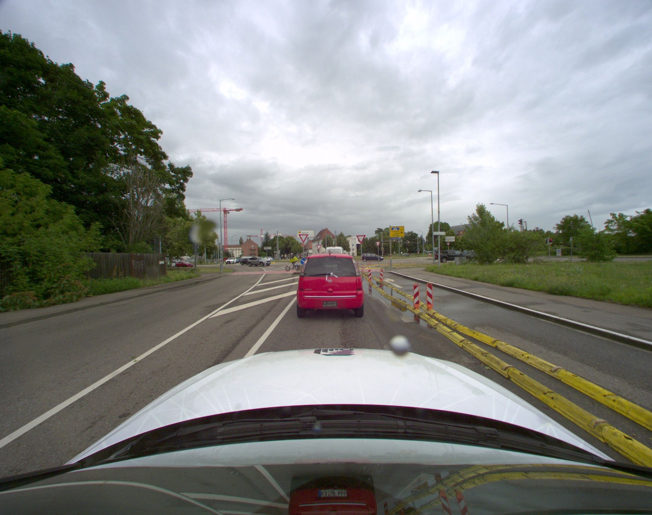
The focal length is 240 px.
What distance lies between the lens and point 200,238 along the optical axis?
35787 millimetres

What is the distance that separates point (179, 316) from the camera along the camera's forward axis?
6.70 m

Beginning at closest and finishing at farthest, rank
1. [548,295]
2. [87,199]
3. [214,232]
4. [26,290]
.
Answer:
[548,295] < [26,290] < [87,199] < [214,232]

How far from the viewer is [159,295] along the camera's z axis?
448 inches

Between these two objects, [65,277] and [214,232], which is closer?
[65,277]

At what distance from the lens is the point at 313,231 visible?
25.1 m

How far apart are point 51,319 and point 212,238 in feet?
99.9

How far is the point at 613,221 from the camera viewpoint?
46.8 m

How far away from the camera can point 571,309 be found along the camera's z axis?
5.97 m

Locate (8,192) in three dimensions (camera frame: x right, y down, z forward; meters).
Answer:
(-13.79, -2.67, 10.45)

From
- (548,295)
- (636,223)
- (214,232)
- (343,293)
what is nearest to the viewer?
(343,293)

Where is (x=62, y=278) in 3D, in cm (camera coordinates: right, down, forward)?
(-1004, 84, 913)

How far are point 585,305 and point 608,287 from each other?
9.96 ft

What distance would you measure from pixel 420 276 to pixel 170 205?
894 inches

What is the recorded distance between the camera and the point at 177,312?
7370 mm

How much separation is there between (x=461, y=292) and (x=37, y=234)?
17.7 metres

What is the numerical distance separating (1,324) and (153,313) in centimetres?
339

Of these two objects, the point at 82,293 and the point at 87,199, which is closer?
the point at 82,293

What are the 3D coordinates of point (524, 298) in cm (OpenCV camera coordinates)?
(600, 129, 755)

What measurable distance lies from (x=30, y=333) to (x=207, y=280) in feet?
44.8

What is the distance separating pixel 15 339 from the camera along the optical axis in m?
5.26

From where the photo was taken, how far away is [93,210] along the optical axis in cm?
1563

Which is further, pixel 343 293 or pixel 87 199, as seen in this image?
pixel 87 199
